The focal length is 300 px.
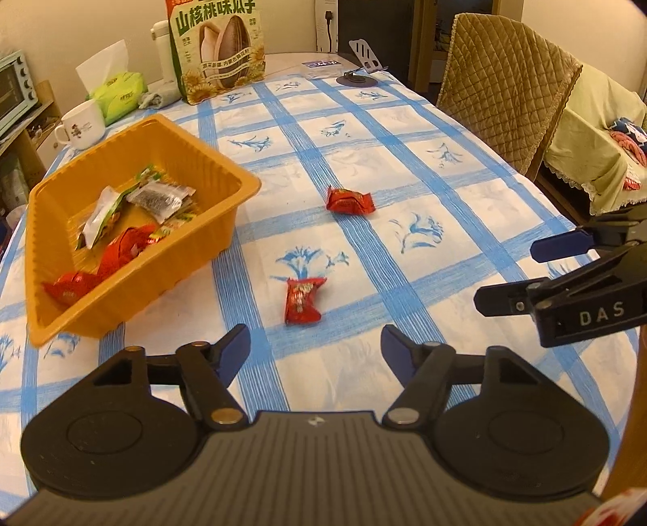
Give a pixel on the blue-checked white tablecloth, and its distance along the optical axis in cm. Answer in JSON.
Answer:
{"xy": [404, 170], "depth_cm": 33.6}

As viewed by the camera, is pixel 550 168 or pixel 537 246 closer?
pixel 537 246

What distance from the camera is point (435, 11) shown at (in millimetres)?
1824

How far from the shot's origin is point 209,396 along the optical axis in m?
0.066

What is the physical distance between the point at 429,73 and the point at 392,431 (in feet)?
10.192

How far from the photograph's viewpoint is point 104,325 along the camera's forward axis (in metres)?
0.194

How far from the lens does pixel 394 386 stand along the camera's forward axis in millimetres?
182

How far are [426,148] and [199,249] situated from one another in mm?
315

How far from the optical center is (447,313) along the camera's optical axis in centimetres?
21.6

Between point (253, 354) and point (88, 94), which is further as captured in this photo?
point (88, 94)

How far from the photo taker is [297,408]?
17.6 cm

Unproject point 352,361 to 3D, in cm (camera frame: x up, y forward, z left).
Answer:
(-7.2, 19.6, -2.5)

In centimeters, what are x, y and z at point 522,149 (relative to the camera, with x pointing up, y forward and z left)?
(29.3, 64.8, -56.7)

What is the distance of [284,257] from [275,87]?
44.5cm

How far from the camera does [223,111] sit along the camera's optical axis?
47.1 cm

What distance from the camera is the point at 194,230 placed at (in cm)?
19.0

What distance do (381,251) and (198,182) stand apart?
190 millimetres

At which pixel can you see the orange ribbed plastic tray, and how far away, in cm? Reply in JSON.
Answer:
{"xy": [238, 202], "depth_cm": 20.4}

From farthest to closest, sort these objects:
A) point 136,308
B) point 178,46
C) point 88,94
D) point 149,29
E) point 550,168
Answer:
point 550,168 > point 149,29 > point 88,94 > point 178,46 > point 136,308
